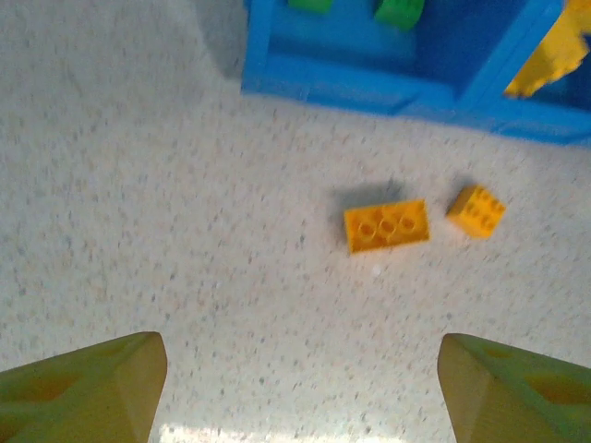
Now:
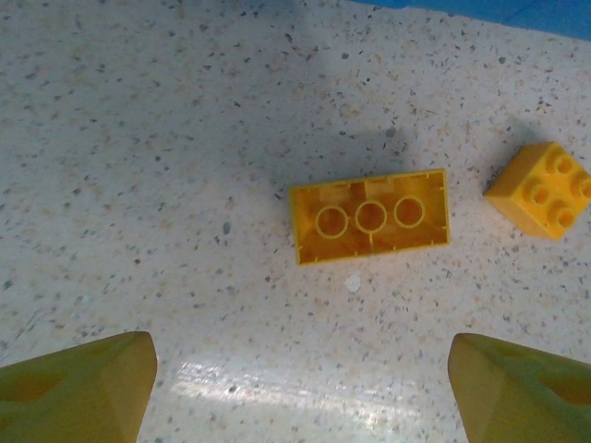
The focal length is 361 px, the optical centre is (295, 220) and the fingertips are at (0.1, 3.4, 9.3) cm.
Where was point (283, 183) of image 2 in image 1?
[333, 212]
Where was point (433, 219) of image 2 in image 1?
[420, 228]
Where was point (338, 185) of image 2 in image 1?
[368, 210]
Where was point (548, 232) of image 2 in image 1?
[483, 234]
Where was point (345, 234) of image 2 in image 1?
[374, 238]
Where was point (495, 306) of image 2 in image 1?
[459, 283]
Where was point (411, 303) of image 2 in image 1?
[411, 282]
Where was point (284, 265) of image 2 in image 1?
[336, 260]
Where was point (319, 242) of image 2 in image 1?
[361, 242]
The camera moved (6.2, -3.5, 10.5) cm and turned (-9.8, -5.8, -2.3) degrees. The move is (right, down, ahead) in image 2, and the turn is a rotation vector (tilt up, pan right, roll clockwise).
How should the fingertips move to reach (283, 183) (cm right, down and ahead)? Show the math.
In image 1: (333, 212)
Lens distortion: small
Without the rotation = (333, 212) rotated by (9.8, 5.8, 2.3) degrees = (373, 151)
Parallax in x = 373 − 283 = 90 px
Pixels from centre = 373 − 295 = 78 px
Depth = (focal length × move right − pixels from centre × move ahead) / parallax = (361 × 6.2 − 78 × 10.5) / 90 = (2238.2 − 819) / 90 = 1419.2 / 90 = 15.8 cm
Right of the camera = (x − centre x) × depth / focal length = (283 − 295) × 15.8 / 361 = -0.5 cm
Down from the camera = (y − centre y) × depth / focal length = (183 − 220) × 15.8 / 361 = -1.6 cm
Offset = (right, down, depth) − fingertips = (-0.5, -1.6, 15.8) − (0.1, 3.4, 9.3) = (-0.6, -5.0, 6.5) cm
Between the fingers? no
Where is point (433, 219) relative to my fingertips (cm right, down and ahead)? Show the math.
In image 1: (420, 228)
Lens distortion: small
Without the rotation = (420, 228) rotated by (9.8, 5.8, 2.3) degrees = (465, 171)
Parallax in y = 171 − 219 = -48 px
Pixels from centre = 171 − 220 = -49 px
Depth = (focal length × move down − pixels from centre × move ahead) / parallax = (361 × (-3.5) − (-49) × 10.5) / (-48) = (-1263.5 − (-514.5)) / (-48) = -749 / (-48) = 15.6 cm
Right of the camera = (x − centre x) × depth / focal length = (433 − 295) × 15.6 / 361 = 6.0 cm
Down from the camera = (y − centre y) × depth / focal length = (219 − 220) × 15.6 / 361 = 0.0 cm
Offset = (right, down, depth) − fingertips = (6.0, 0.0, 15.6) − (0.1, 3.4, 9.3) = (5.9, -3.4, 6.3) cm
Between the fingers? no
